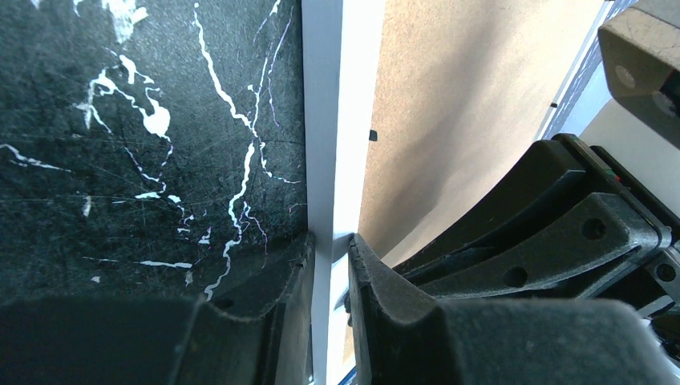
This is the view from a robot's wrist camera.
Operator: Estimate the distance from the camera to pixel column 54, row 76.
Robot: ~59 mm
Operator: I'm trying to figure out if pixel column 579, row 148 or pixel column 54, row 268 is closer to the camera. Which?
Robot: pixel column 54, row 268
Operator: How far away from the viewer does pixel column 139, row 50 sit?
Robot: ~66 mm
